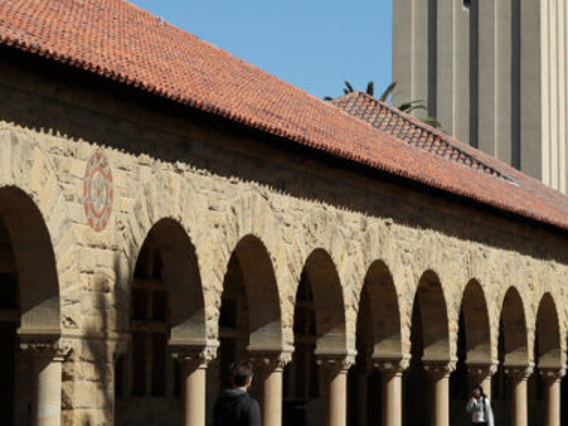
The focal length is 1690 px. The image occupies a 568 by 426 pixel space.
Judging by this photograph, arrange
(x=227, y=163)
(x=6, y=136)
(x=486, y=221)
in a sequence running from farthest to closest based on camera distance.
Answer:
(x=486, y=221)
(x=227, y=163)
(x=6, y=136)

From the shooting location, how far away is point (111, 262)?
764 inches

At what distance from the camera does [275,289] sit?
76.0 ft

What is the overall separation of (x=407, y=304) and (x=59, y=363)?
34.4ft

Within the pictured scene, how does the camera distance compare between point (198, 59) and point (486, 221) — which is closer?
point (198, 59)

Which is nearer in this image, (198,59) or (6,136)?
(6,136)

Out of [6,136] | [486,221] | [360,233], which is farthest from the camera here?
[486,221]

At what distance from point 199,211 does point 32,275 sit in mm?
3505

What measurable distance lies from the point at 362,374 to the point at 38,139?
16700 millimetres

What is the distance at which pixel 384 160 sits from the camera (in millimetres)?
27216

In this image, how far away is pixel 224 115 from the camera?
21197 millimetres

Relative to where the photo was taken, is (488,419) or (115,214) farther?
(488,419)

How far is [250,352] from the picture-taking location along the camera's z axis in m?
23.3

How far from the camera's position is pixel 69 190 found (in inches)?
728

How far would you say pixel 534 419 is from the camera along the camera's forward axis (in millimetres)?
45802

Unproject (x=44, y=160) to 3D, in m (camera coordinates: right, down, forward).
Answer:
(-2.56, -0.56, 18.07)

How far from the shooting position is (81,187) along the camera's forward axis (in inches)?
738

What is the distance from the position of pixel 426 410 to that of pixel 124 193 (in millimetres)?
20140

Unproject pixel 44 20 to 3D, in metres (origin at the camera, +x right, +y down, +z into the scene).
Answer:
(-2.80, -2.25, 19.73)

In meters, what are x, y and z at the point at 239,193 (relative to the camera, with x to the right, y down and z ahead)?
(-0.59, -0.26, 22.42)

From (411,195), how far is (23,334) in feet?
37.8

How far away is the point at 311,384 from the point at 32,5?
14.0m

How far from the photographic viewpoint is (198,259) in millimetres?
21043
